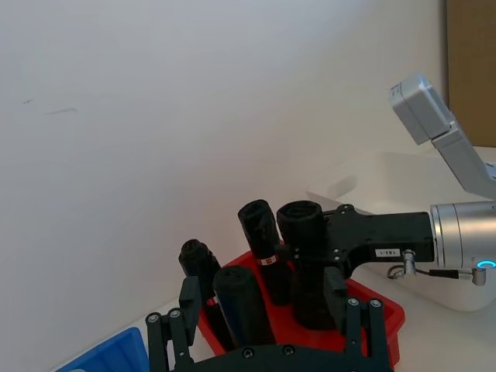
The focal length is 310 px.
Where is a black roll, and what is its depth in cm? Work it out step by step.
Position in the image: (236, 288)
Edges: (224, 314), (262, 300)
Apparent span = sqrt((262 - 224)**2 + (314 - 300)**2) = 40 px
Real span ~ 3.8 cm
Distance from the camera = focal length * real span / apparent span = 310 * 3.8 / 40 = 29.4 cm
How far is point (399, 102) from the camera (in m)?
0.228
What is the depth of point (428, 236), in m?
0.259
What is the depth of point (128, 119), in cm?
45.6
